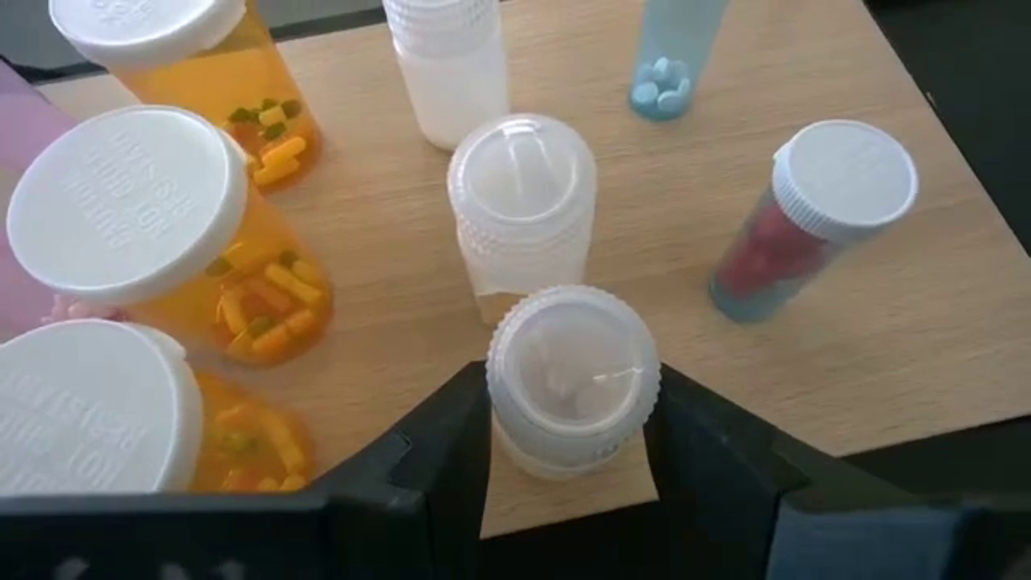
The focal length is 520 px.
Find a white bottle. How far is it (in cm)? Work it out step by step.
Pixel: (571, 376)
Edge pixels: (551, 289), (595, 467)
Span in the image = √((595 − 551)² + (467 − 289)²) = 183 px
True span ≈ 3.3 cm
Distance = focal length × true span / span in the image = 520 × 3.3 / 183 = 9.4 cm
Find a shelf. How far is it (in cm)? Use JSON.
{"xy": [902, 306], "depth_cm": 15.8}
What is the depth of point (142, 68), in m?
0.127
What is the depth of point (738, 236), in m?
0.140
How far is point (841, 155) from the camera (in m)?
0.109
